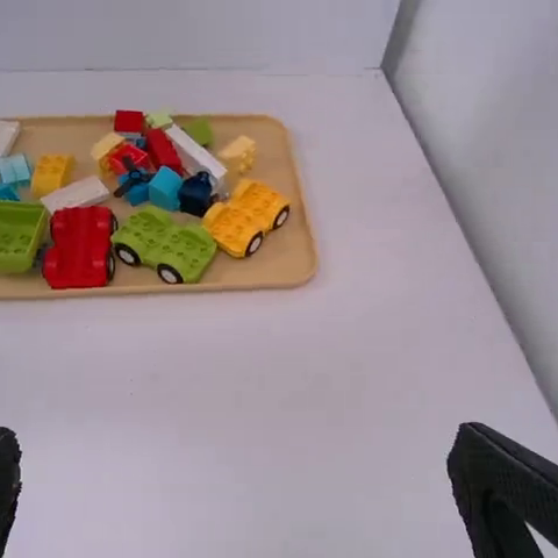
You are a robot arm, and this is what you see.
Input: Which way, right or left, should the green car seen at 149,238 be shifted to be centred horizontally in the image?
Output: Right
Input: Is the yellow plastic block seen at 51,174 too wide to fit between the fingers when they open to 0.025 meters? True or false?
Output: True
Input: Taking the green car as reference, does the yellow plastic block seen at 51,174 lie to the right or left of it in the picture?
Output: Left
